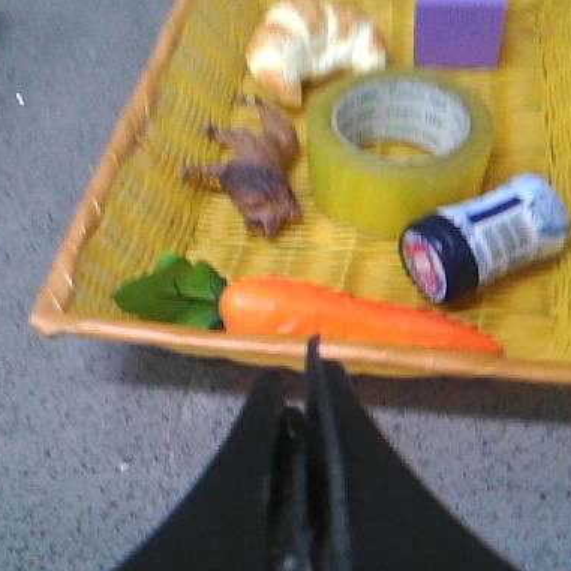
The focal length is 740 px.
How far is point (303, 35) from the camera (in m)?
0.510
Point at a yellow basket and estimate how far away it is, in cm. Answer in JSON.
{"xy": [570, 319], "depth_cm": 37.5}
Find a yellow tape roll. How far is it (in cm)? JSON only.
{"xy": [370, 189], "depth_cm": 40.9}
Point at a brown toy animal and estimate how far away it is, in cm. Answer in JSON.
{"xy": [254, 179], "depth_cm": 43.2}
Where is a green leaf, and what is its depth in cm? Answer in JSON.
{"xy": [180, 291], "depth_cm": 36.7}
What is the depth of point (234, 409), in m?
0.374
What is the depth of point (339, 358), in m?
0.317
